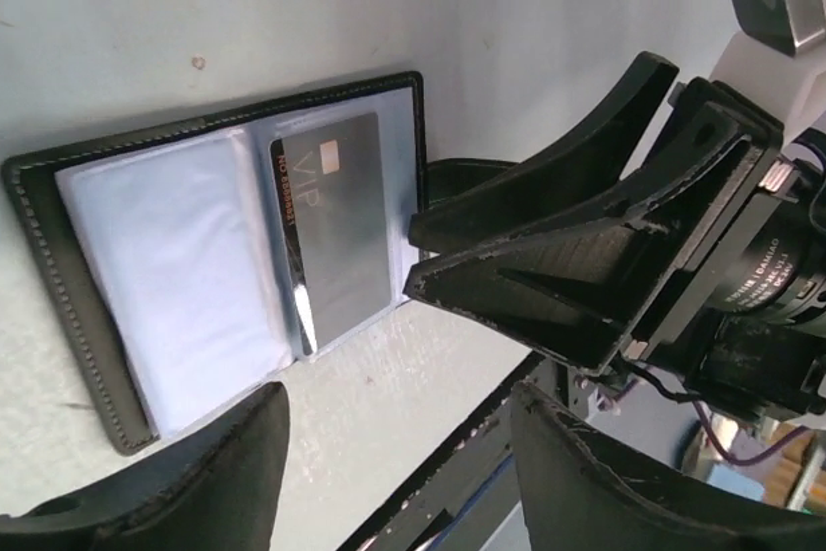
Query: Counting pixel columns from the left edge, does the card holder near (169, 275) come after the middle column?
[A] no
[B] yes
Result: [A]
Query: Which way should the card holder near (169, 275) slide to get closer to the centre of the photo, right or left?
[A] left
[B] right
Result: [B]
